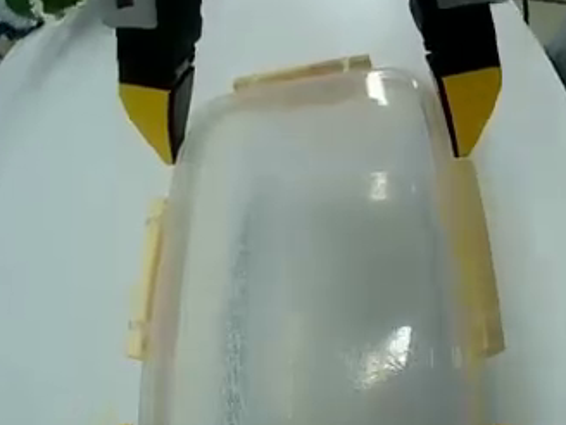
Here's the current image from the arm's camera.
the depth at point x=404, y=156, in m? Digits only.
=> 0.16
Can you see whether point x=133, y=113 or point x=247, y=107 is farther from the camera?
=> point x=247, y=107
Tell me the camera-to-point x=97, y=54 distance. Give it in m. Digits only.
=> 0.46
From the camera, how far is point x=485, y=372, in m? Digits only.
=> 0.13
